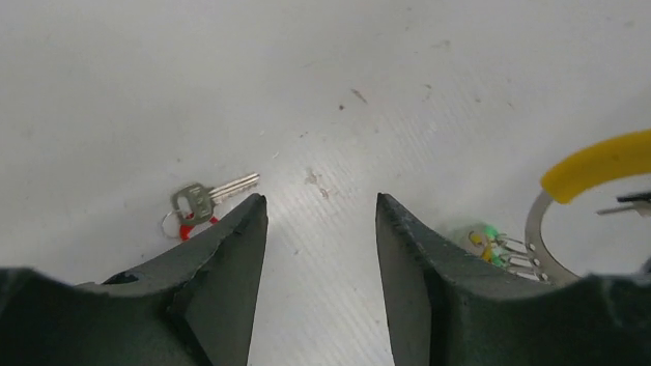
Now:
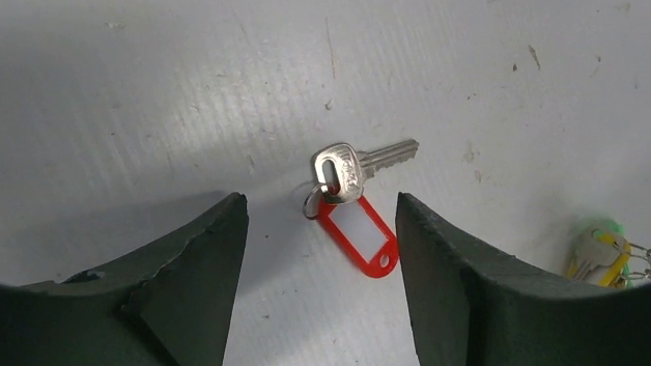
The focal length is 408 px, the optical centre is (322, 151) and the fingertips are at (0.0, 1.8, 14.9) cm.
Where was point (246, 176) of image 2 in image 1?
[122, 215]
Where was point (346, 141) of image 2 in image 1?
[197, 181]
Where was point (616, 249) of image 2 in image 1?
[482, 246]
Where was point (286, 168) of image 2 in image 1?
[152, 206]
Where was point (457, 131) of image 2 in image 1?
[295, 161]
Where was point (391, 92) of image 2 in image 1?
[229, 142]
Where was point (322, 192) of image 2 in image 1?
[182, 219]
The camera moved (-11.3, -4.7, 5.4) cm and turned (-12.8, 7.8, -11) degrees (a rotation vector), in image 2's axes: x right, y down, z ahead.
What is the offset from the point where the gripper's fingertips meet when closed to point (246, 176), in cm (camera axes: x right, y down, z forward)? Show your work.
Match in image 1: (122, 215)
Lens distortion: small
Without the rotation = (122, 215) rotated by (12.8, -7.8, 11) degrees = (47, 77)
Shift in x = 47 - 246 = -199 px
Pixels from centre = 47 - 322 = -275 px
Depth = (focal length * move right - pixels from centre * move ahead) / shift = (408 * (-11.3) - (-275) * 5.4) / (-199) = (-4610.4 - (-1485)) / (-199) = -3125.4 / (-199) = 15.7 cm
Right of the camera = (x - centre x) * depth / focal length = (246 - 322) * 15.7 / 408 = -2.9 cm
Down from the camera = (y - centre y) * depth / focal length = (176 - 151) * 15.7 / 408 = 1.0 cm
From the fingertips = (right, down, depth) - fingertips = (-2.9, 1.0, 15.7) - (0.0, 1.8, 14.9) = (-2.9, -0.8, 0.8) cm
Would the fingertips close on that exact spot? maybe
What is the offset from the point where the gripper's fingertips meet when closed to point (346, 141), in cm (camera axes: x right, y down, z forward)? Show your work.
Match in image 1: (197, 181)
Lens distortion: small
Without the rotation = (197, 181) rotated by (12.8, -7.8, 11) degrees = (136, 57)
Shift in x = 136 - 346 = -210 px
Pixels from centre = 136 - 322 = -186 px
Depth = (focal length * move right - pixels from centre * move ahead) / shift = (408 * (-11.3) - (-186) * 5.4) / (-210) = (-4610.4 - (-1004.4)) / (-210) = -3606 / (-210) = 17.2 cm
Right of the camera = (x - centre x) * depth / focal length = (346 - 322) * 17.2 / 408 = 1.0 cm
Down from the camera = (y - centre y) * depth / focal length = (141 - 151) * 17.2 / 408 = -0.4 cm
From the fingertips = (right, down, depth) - fingertips = (1.0, -0.4, 17.2) - (0.0, 1.8, 14.9) = (1.0, -2.2, 2.3) cm
Would the fingertips close on that exact spot? no
